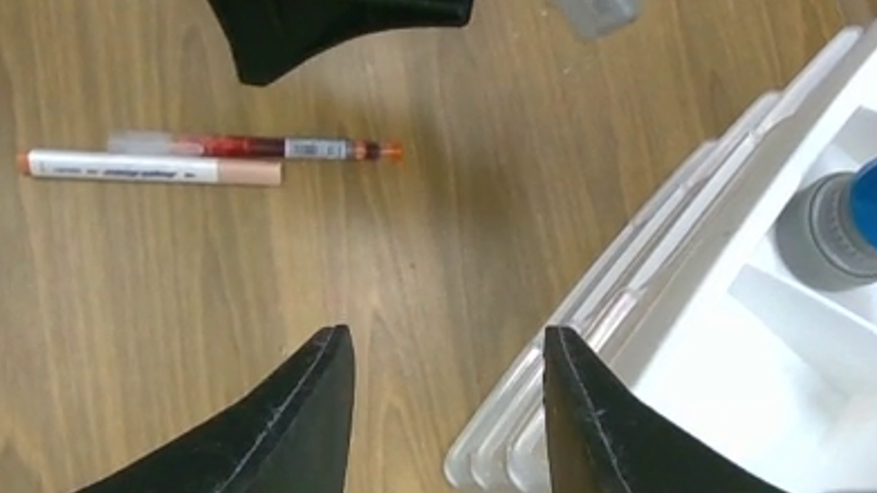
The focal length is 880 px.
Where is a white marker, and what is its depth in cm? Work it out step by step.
Position in the image: (39, 164)
Edge pixels: (18, 163), (280, 173)
Apparent size = √((280 − 18)² + (173 − 163)²) = 262 px
Real size ≈ 12.2 cm
Depth = focal length × real size / apparent size = 880 × 12.2 / 262 = 41.0 cm
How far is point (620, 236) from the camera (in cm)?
46.1
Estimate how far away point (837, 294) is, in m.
0.247
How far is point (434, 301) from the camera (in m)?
0.442
